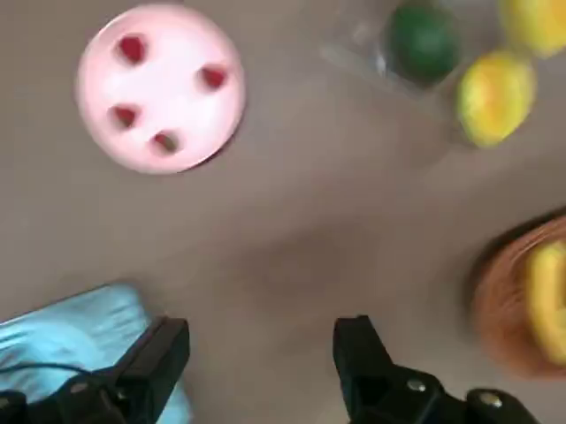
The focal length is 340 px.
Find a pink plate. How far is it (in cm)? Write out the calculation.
Location: (162, 93)
Edge pixels: (101, 29), (220, 147)
Size in the image = sqrt((220 - 101)**2 + (147 - 29)**2) = 168 px
Real size ~ 20.3 cm
Distance from the camera = focal length * real size / size in the image = 340 * 20.3 / 168 = 41.1 cm
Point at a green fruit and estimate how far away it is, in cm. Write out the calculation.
Location: (423, 40)
Edge pixels: (388, 44), (457, 44)
Size in the image = 457 - 388 = 69 px
Real size ~ 7.8 cm
Distance from the camera = focal length * real size / size in the image = 340 * 7.8 / 69 = 38.4 cm
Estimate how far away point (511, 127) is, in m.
0.408
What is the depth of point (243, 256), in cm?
50.4
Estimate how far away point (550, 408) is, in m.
0.596
